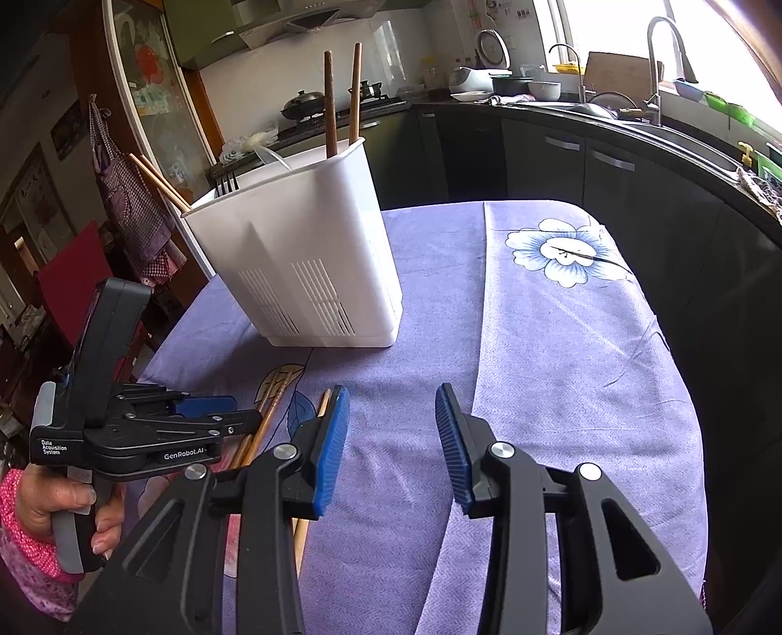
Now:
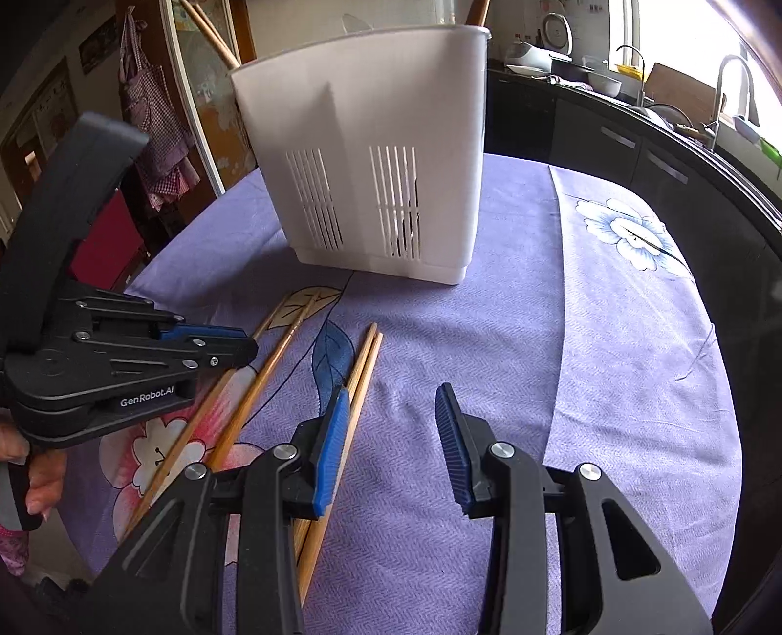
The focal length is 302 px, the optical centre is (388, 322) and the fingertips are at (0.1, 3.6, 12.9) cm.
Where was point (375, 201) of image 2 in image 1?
[309, 300]
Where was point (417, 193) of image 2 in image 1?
[335, 289]
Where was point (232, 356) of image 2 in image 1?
[243, 425]
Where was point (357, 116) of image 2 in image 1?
[275, 244]
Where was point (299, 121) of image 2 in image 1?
[240, 250]
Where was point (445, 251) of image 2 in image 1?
[370, 325]
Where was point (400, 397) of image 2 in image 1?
[349, 442]
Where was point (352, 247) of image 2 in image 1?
[304, 332]
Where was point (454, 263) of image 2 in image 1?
[381, 332]
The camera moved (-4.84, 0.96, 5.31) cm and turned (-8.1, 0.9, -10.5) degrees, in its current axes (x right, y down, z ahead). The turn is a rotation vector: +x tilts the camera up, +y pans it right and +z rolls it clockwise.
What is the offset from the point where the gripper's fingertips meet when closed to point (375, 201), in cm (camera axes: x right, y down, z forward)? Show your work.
Match in image 1: (309, 300)
Lens distortion: small
Without the rotation = (309, 300) rotated by (8.1, -0.9, 10.5) degrees = (311, 241)
Shift in x = 311 - 375 = -64 px
Pixels from centre = 311 - 388 = -77 px
Depth = (focal length * move right - pixels from centre * move ahead) / shift = (302 * (-4.84) - (-77) * 5.31) / (-64) = (-1461.68 - (-408.87)) / (-64) = -1052.81 / (-64) = 16.5 cm
Right of the camera ~ -0.7 cm
Down from the camera ~ -6.9 cm
Offset = (right, down, depth) - fingertips = (-0.7, -6.9, 16.5) - (0.1, 3.6, 12.9) = (-0.8, -10.5, 3.6) cm
Between the fingers? no
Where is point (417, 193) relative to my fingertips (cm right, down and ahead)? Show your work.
Match in image 1: (335, 289)
Lens distortion: small
Without the rotation = (335, 289) rotated by (8.1, -0.9, 10.5) degrees = (340, 235)
Shift in x = 340 - 417 = -77 px
Pixels from centre = 340 - 388 = -48 px
Depth = (focal length * move right - pixels from centre * move ahead) / shift = (302 * (-4.84) - (-48) * 5.31) / (-77) = (-1461.68 - (-254.88)) / (-77) = -1206.8 / (-77) = 15.7 cm
Right of the camera ~ 1.6 cm
Down from the camera ~ -7.1 cm
Offset = (right, down, depth) - fingertips = (1.6, -7.1, 15.7) - (0.1, 3.6, 12.9) = (1.5, -10.7, 2.8) cm
Between the fingers? no
